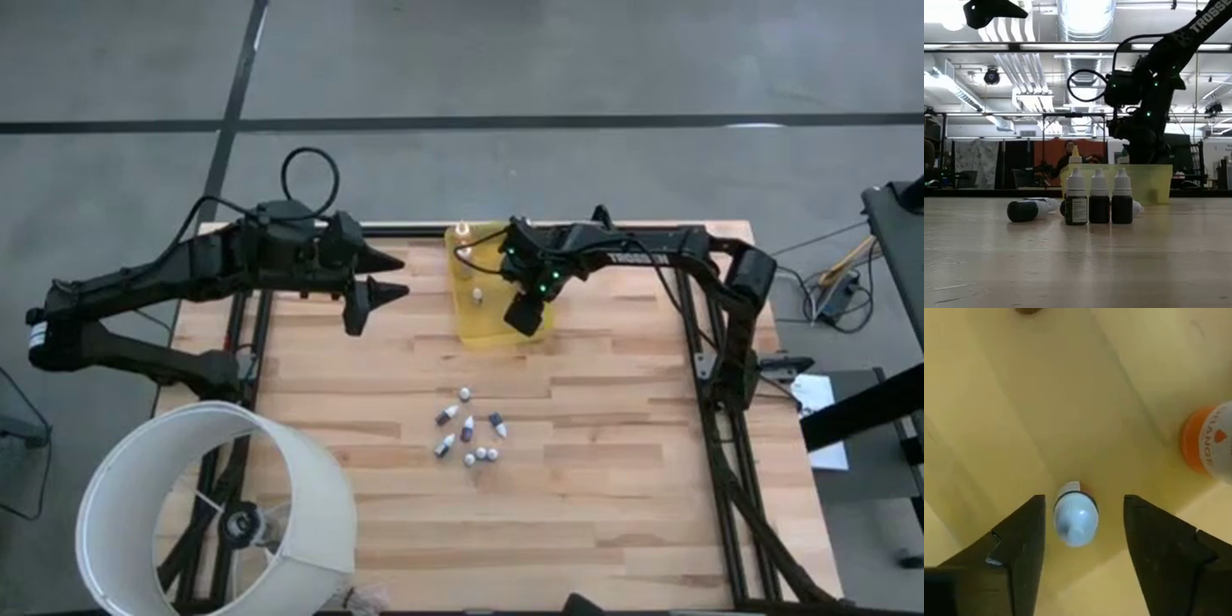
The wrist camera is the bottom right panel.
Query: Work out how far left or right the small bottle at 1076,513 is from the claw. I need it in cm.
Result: left 0.6 cm
